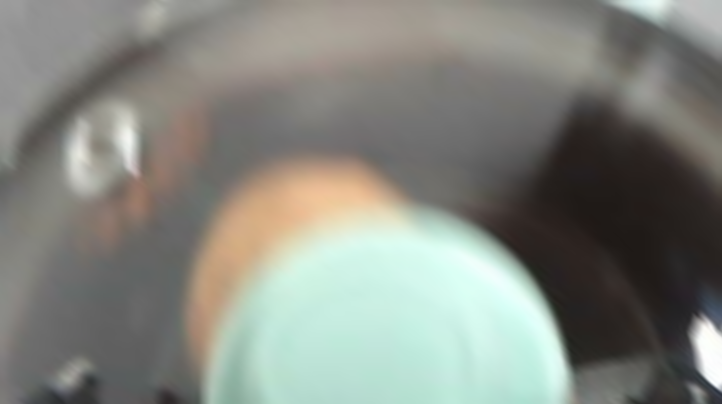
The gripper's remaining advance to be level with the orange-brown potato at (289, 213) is 52 mm.
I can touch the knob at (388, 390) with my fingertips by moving 0 mm right, 8 mm up and 11 mm back.
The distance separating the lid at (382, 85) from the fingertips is 73 mm.
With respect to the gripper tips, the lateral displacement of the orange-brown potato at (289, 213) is 17 mm left.
